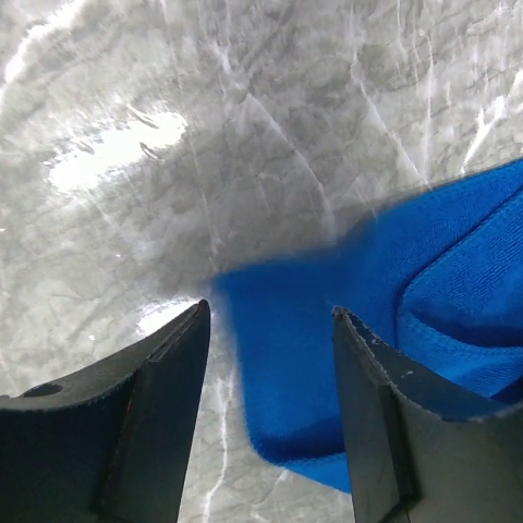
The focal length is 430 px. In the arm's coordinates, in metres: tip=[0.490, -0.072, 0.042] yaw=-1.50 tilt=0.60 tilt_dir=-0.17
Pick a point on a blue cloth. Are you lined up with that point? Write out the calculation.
Blue cloth: pixel (498, 277)
Where the gripper would land, going straight down: (263, 289)
Error right in the picture ~ 0.102 m
Error up in the picture ~ 0.002 m
Picture right, in the arm's axes = (cos(yaw), sin(yaw)) = (cos(-1.50), sin(-1.50)) = (0.071, -0.997)
Picture up, in the arm's axes = (-sin(yaw), cos(yaw)) = (0.997, 0.071)
Move = error right * picture right + error up * picture up = 0.102 * (0.071, -0.997) + 0.002 * (0.997, 0.071) = (0.009, -0.102) m
New position = tip + move = (0.490, -0.072) + (0.009, -0.102) = (0.499, -0.174) m
Length of the move = sqrt(0.009**2 + (-0.102)**2) = 0.102 m
Lined up (within 0.02 m)? 0.102 >= 0.02, so no
